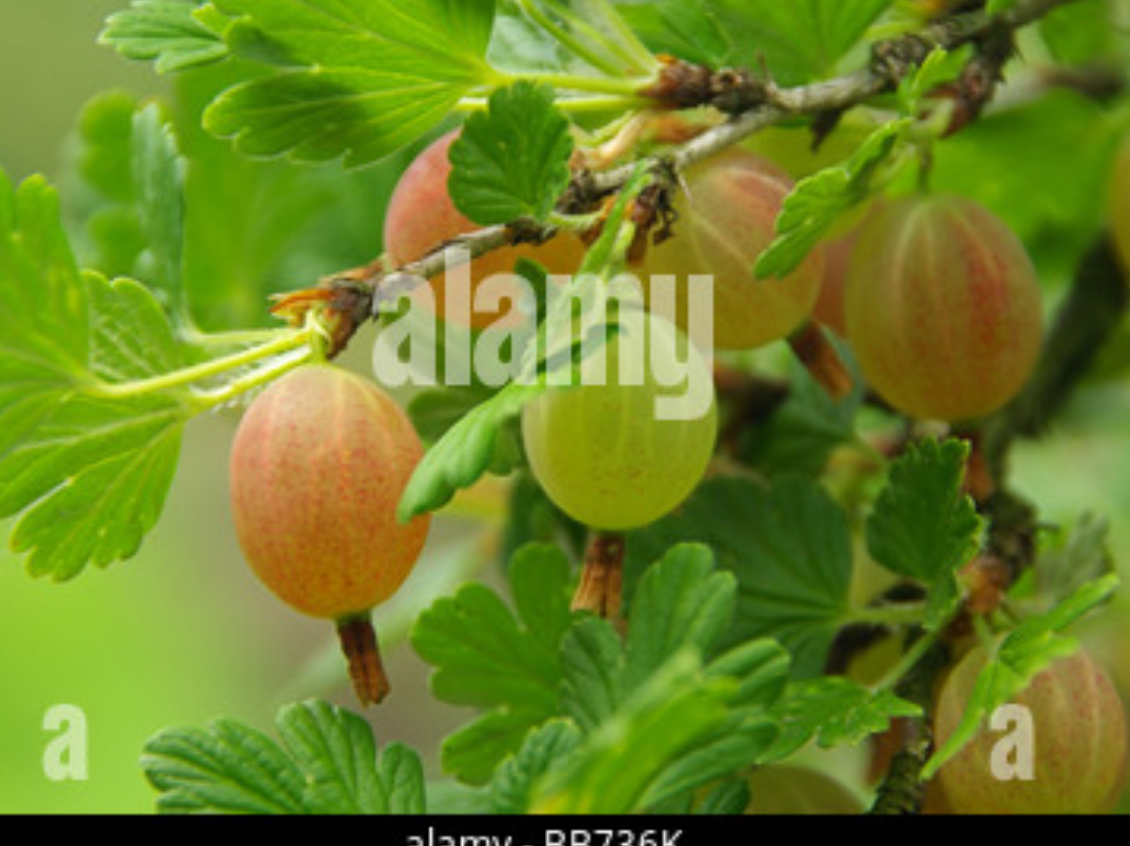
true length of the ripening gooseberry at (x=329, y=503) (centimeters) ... 2.9
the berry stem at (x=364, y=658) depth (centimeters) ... 20.5
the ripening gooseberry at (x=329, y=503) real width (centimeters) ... 1.5
